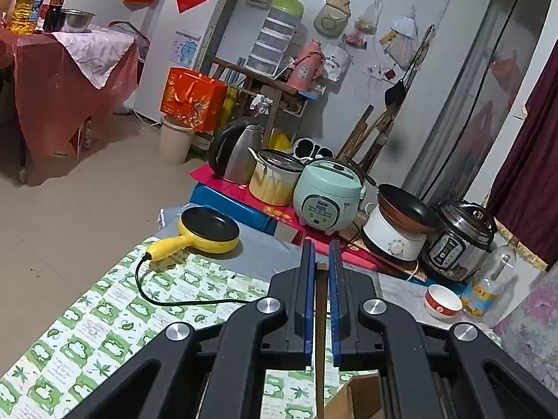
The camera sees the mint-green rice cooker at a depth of 871 millimeters.
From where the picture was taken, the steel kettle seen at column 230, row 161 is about 986 millimeters away.
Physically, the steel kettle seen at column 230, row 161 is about 229 millimeters in length.
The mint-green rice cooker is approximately 205 millimeters in width.
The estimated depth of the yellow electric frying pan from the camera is 637 millimeters.
